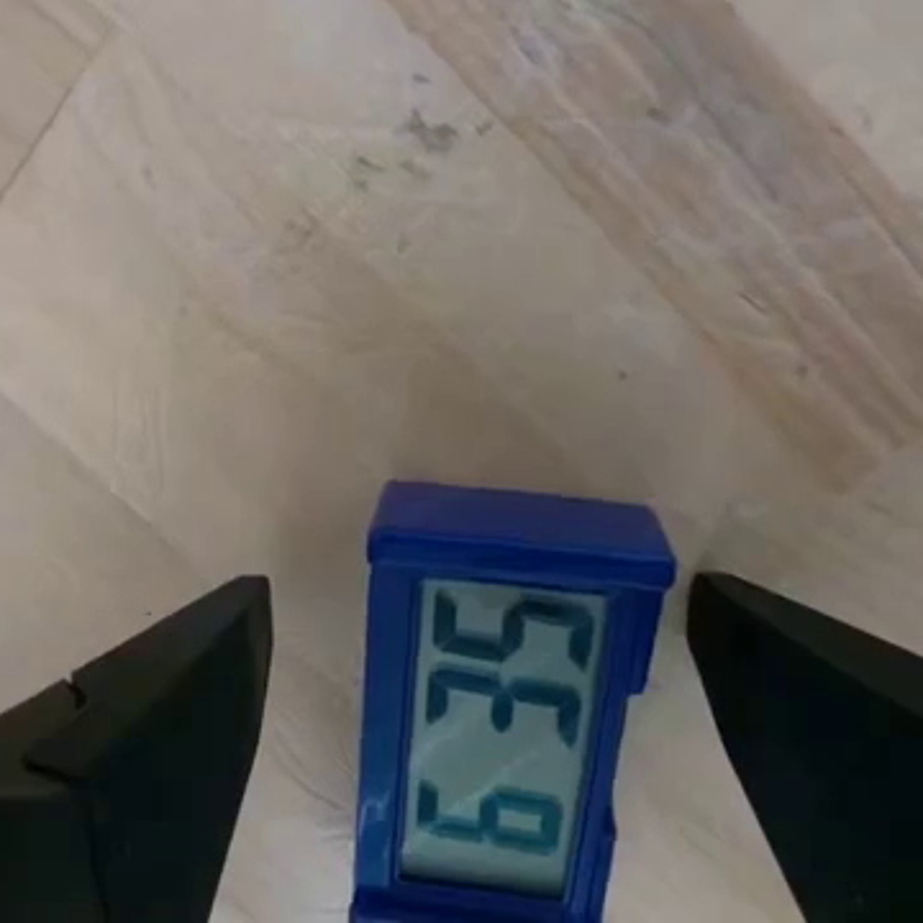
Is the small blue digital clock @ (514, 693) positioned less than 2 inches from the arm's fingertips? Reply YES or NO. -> YES
